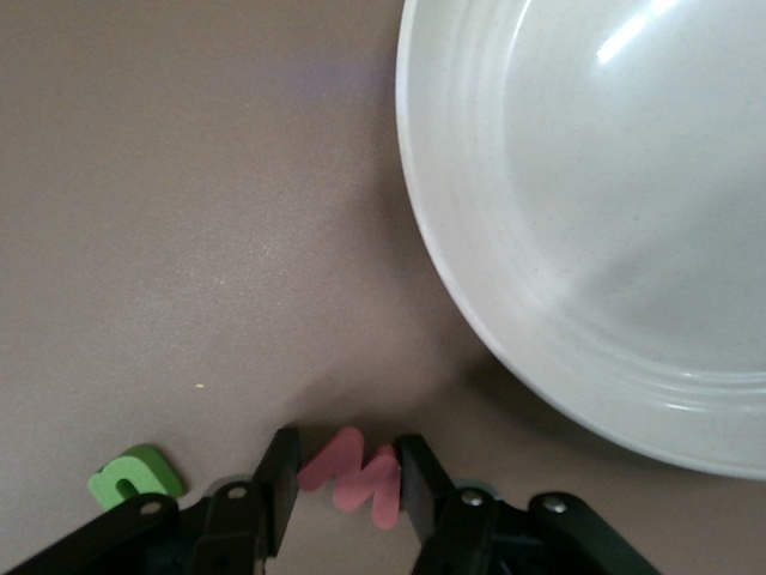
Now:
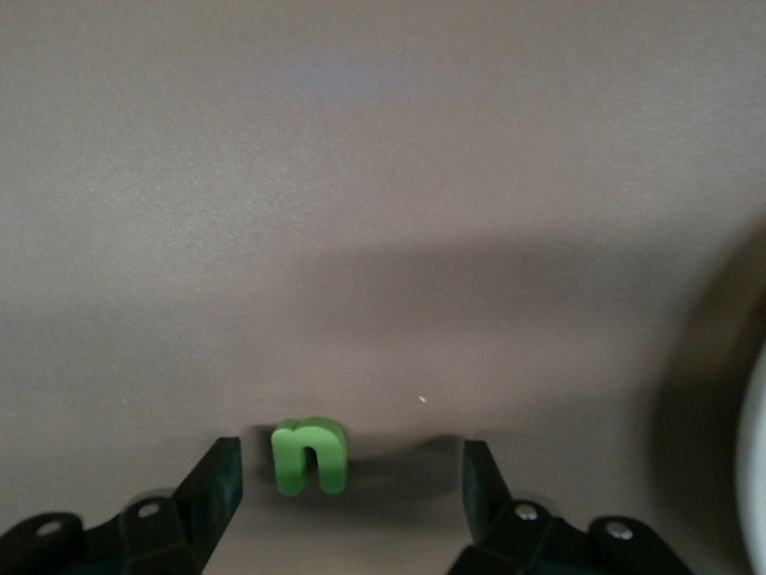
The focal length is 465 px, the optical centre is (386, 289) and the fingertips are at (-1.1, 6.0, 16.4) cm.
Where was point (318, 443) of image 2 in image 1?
[129, 473]
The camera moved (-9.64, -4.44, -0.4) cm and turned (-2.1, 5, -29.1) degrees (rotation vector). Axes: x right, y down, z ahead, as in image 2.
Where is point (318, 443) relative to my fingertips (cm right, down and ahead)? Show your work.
Match in image 1: (129, 473)
Lens distortion: small
Corrected for the turn = (129, 473) rotated by (2.1, -5, 29.1) degrees = (20, 299)
Disparity in x = 20 - 318 = -298 px
Pixels from centre = 20 - 386 = -366 px
Depth = (focal length * move right - pixels from centre * move ahead) / disparity = (465 * (-9.64) - (-366) * (-0.4)) / (-298) = (-4482.6 - 146.4) / (-298) = -4629 / (-298) = 15.5 cm
Right of the camera = (x - centre x) * depth / focal length = (318 - 386) * 15.5 / 465 = -2.3 cm
Down from the camera = (y - centre y) * depth / focal length = (443 - 289) * 15.5 / 465 = 5.1 cm
From the fingertips = (right, down, depth) - fingertips = (-2.3, 5.1, 15.5) - (-1.1, 6.0, 16.4) = (-1.2, -0.9, -0.9) cm
Is that point where the fingertips would close? yes
